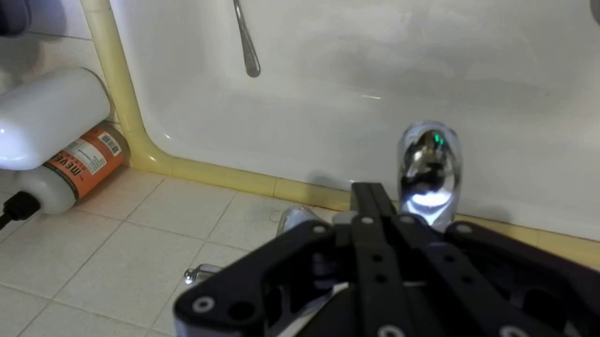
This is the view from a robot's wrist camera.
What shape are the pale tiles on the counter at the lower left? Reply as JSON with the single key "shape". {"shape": "square"}
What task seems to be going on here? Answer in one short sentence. A gripper is being used at a kitchen sink, perhaps to work the tap or handle the utensil in the basin.
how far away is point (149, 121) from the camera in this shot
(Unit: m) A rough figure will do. 0.46m.
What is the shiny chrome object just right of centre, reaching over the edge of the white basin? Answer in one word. Faucet
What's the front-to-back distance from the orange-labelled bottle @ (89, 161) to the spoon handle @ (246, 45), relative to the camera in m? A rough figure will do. 0.10m.
